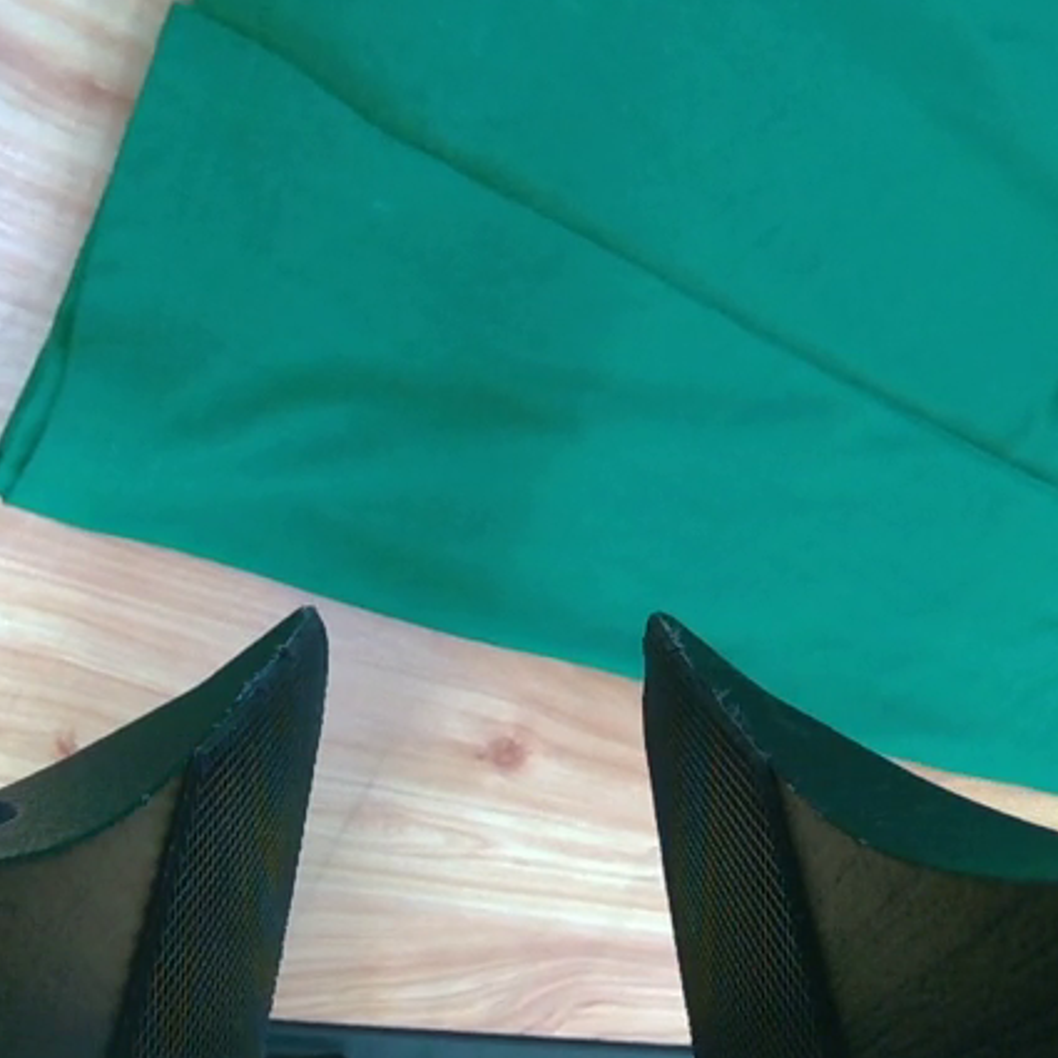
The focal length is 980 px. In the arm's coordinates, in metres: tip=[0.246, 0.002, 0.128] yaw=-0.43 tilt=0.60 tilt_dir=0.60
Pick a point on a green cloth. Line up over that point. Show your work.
Green cloth: at (775, 272)
Going straight down, the gripper lands at: (338, 439)
Offset right in the image: about 0.131 m
Offset up in the image: about 0.037 m
Image right, in the arm's axes = (cos(yaw), sin(yaw)) = (cos(-0.43), sin(-0.43)) = (0.909, -0.417)
Image up, in the arm's axes = (-sin(yaw), cos(yaw)) = (0.417, 0.909)
Move = offset right * image right + offset up * image up = 0.131 * (0.909, -0.417) + 0.037 * (0.417, 0.909) = (0.135, -0.021) m
Target = tip + move = (0.246, 0.002) + (0.135, -0.021) = (0.381, -0.019) m
Distance to move = sqrt(0.135^2 + (-0.021)^2) = 0.137 m
Lined up before moving (within 0.02 m)? 0.137 >= 0.02, so no
